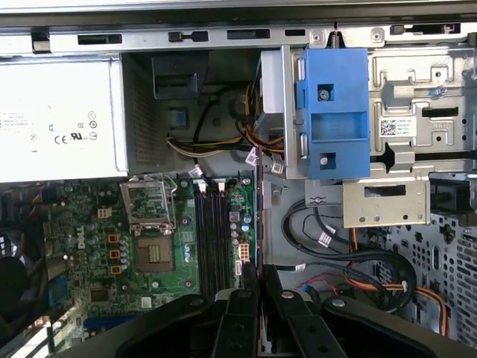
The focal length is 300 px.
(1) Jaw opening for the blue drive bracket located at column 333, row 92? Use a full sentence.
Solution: The blue drive bracket located at column 333, row 92 is roughly 4.1 cm across.
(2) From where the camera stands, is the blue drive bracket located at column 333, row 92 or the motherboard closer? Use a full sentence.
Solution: Of the blue drive bracket located at column 333, row 92 and the motherboard, the one in front from the camera's view is the blue drive bracket.
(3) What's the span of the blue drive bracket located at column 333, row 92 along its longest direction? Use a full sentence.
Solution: Measured along its longest side, the blue drive bracket located at column 333, row 92 is about 8.1 cm.
